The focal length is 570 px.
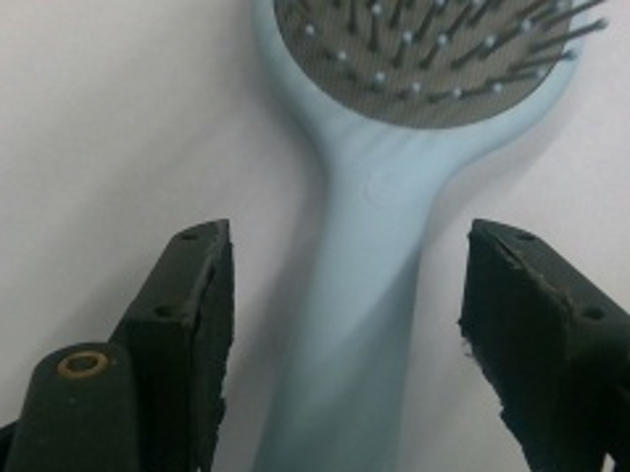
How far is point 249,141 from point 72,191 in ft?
0.143

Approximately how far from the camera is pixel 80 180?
0.440ft

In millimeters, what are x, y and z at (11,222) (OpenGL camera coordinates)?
(-71, 3, -133)

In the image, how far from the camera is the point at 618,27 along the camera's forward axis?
14.0 centimetres

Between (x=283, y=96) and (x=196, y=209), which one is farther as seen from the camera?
(x=196, y=209)

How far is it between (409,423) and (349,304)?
4.6 cm

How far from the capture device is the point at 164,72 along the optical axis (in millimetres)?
138

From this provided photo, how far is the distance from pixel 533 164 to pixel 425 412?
62 mm

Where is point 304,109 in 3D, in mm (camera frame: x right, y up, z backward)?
(-2, 24, -106)

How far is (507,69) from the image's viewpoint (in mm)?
113

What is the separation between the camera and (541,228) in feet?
0.437

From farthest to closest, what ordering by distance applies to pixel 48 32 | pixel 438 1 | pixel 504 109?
pixel 48 32
pixel 504 109
pixel 438 1

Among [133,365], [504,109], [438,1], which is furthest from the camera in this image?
[504,109]

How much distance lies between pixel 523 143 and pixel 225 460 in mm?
99

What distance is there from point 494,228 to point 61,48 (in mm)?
111

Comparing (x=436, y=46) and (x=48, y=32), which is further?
(x=48, y=32)

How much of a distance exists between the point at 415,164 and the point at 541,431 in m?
0.047

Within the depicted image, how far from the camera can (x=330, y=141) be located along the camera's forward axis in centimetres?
10.2

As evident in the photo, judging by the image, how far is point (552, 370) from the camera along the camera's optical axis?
7.4 centimetres

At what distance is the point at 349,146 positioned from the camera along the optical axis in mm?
100

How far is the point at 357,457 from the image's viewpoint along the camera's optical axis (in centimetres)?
9.2

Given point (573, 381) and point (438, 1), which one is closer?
point (573, 381)

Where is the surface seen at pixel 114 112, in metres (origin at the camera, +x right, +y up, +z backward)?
(-0.048, 0.030, -0.137)
